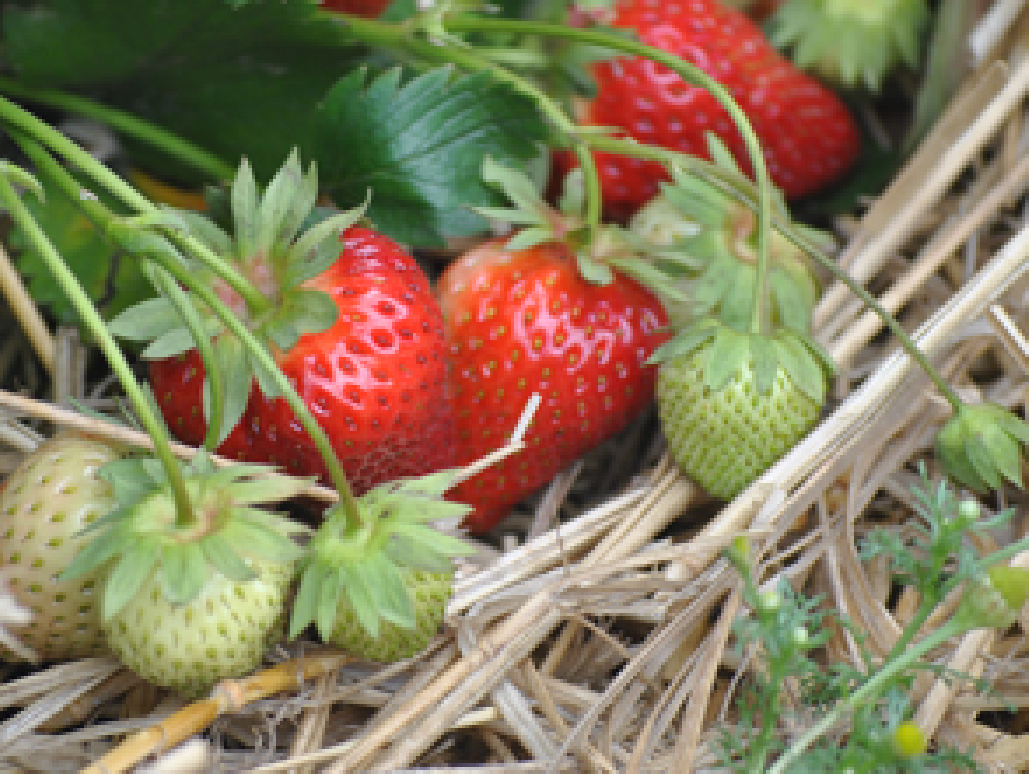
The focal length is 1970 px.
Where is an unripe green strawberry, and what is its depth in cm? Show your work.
Location: (194, 569)
Edge pixels: (180, 691), (204, 457)
Size in pixels = sqrt((204 - 180)^2 + (691 - 457)^2) = 235 px
Physical size: about 2.4 cm
Distance from the camera = focal length * physical size / size in pixels = 1970 * 2.4 / 235 = 20.1 cm
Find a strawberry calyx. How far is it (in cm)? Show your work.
Location: (250, 285)
Edge pixels: (208, 446), (316, 173)
Size in pixels = sqrt((316 - 208)^2 + (446 - 173)^2) = 294 px
Physical size: about 3.3 cm
Distance from the camera = focal length * physical size / size in pixels = 1970 * 3.3 / 294 = 22.1 cm
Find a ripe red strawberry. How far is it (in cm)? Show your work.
Location: (316, 344)
Edge pixels: (194, 222), (439, 467)
Size in pixels = sqrt((439 - 194)^2 + (467 - 222)^2) = 346 px
Physical size: about 3.9 cm
Distance from the camera = focal length * physical size / size in pixels = 1970 * 3.9 / 346 = 22.2 cm
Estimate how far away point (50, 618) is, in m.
0.212
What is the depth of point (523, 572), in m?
0.228
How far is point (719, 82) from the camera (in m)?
0.268
